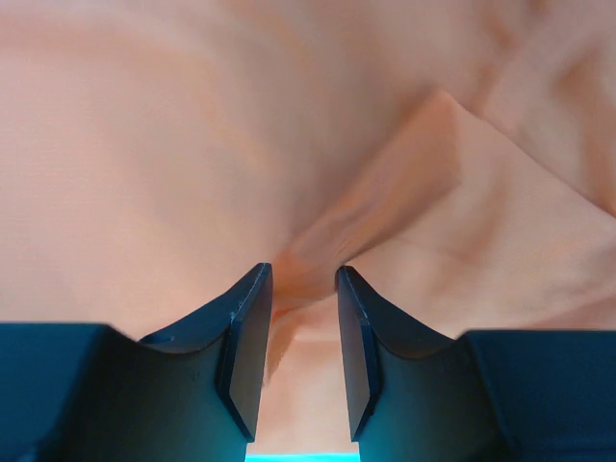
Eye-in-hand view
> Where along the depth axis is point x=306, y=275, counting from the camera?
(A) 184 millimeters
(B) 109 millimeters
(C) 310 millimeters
(A) 184 millimeters
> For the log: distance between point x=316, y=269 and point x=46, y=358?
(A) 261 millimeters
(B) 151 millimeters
(B) 151 millimeters
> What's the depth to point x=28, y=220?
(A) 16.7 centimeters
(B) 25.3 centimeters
(B) 25.3 centimeters
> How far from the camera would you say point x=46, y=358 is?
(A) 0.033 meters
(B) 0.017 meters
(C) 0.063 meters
(A) 0.033 meters
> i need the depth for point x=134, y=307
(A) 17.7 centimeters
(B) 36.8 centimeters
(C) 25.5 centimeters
(C) 25.5 centimeters
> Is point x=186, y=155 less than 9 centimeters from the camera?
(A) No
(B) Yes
(A) No
